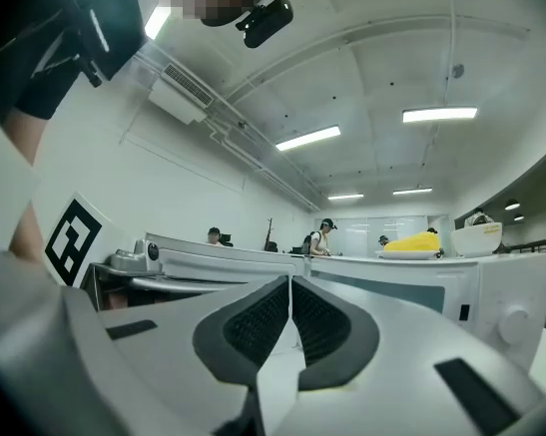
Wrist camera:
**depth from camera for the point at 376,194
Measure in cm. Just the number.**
459.9

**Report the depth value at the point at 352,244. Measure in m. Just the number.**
4.872

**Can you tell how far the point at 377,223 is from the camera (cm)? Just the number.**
450.2

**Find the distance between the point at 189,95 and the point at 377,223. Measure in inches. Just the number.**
239.0

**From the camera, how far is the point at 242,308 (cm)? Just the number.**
7.0

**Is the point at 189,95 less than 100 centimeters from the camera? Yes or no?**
No

